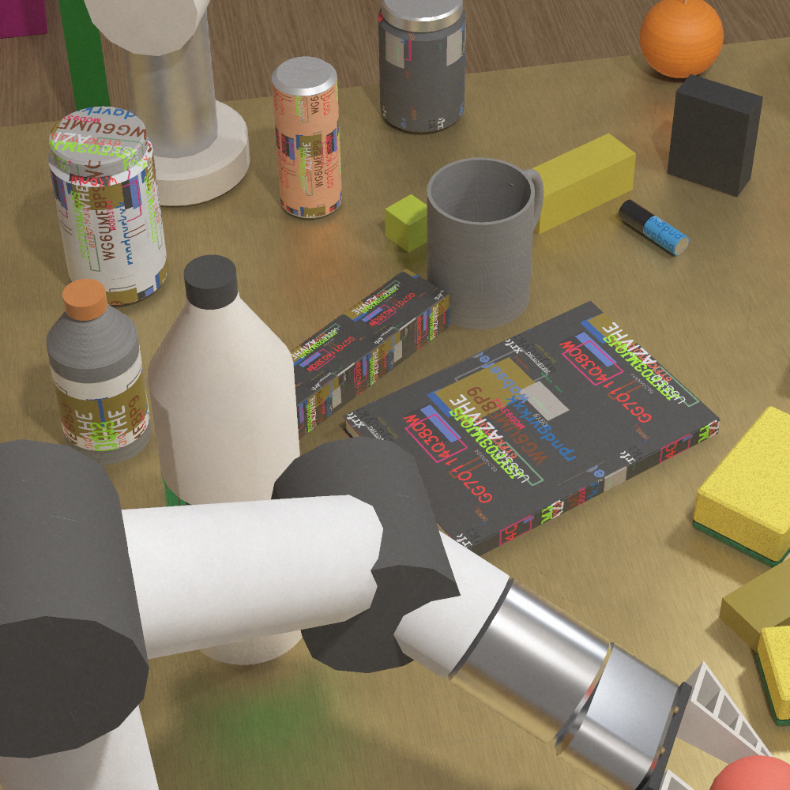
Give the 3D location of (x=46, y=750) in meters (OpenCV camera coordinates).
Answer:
(-0.136, 0.138, 0.727)

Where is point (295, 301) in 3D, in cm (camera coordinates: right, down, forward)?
(-8.1, -7.6, 151.7)

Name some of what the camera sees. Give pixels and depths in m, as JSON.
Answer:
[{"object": "sponge", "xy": [751, 492], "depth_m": 1.309}]

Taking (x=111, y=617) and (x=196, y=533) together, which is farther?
(x=196, y=533)

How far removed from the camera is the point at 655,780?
3.098ft

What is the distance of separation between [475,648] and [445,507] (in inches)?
15.21

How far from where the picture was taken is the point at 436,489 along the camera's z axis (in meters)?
1.347

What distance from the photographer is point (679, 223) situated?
1.581 meters

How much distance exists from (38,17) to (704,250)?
215.9 cm

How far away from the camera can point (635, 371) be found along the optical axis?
1.431 meters

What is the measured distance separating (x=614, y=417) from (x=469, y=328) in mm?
157

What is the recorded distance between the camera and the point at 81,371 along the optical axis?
1.322m

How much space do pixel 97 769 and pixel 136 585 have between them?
8.5cm

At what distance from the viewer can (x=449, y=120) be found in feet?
5.478

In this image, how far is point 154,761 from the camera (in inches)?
47.34

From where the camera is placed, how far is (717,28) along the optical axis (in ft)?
5.553

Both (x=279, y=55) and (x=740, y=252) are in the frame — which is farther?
(x=279, y=55)

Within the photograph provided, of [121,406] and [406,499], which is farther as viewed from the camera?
[121,406]
